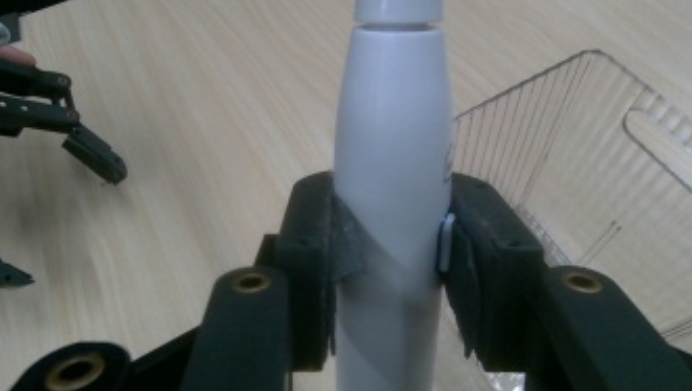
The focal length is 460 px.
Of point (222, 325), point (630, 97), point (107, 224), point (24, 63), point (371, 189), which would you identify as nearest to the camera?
point (222, 325)

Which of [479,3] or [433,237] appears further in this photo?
[479,3]

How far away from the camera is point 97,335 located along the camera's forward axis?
0.26 m

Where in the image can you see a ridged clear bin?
(615, 189)

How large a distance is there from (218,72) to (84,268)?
0.18m

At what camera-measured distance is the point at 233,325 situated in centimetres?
6.1

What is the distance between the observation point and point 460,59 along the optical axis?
355 mm

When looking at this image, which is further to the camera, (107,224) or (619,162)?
(107,224)

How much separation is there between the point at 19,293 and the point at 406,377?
26.8 centimetres

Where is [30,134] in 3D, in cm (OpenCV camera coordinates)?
(-23.8, -4.6, 33.9)

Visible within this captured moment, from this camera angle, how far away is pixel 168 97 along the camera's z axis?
0.35 m

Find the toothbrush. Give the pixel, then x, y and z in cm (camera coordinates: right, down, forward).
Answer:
(394, 147), at (0.9, -0.9, 8.2)

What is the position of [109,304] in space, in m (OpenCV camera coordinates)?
(-0.136, 0.063, 0.264)

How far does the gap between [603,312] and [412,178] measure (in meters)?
0.04

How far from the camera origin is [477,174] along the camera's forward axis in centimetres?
22.4

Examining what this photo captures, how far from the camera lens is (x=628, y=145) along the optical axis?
0.626 feet

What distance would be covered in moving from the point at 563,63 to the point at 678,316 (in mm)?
127

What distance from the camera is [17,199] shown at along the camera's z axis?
30.7 centimetres

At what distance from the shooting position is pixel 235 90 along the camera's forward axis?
35.0cm
